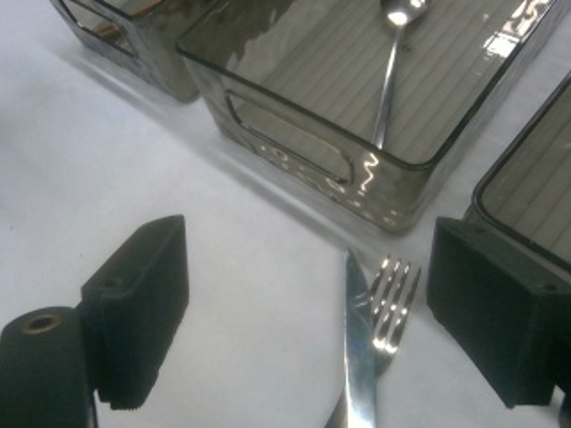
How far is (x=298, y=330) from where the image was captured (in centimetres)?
21.0

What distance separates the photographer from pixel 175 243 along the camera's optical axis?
8.8cm

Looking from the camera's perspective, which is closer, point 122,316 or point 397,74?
point 122,316

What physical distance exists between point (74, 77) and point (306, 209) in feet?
0.801

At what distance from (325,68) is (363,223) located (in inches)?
4.98

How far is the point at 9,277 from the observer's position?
252mm

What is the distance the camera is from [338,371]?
0.198m

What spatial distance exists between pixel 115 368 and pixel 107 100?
11.54 inches

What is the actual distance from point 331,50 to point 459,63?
90mm

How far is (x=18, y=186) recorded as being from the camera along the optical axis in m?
0.285

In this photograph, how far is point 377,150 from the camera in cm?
16.1

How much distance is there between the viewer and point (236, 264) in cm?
23.2

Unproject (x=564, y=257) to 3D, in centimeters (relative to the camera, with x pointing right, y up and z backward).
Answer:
(14.3, -2.3, -20.3)

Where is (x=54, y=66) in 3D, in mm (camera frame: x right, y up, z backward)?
(-208, 132, -339)

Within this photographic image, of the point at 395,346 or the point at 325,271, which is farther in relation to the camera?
the point at 325,271

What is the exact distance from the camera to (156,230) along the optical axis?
0.089 m

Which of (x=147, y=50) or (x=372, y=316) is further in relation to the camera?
(x=147, y=50)

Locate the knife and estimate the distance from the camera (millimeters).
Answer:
(357, 355), 199 millimeters

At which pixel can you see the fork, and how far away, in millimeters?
(391, 302), 208 millimeters
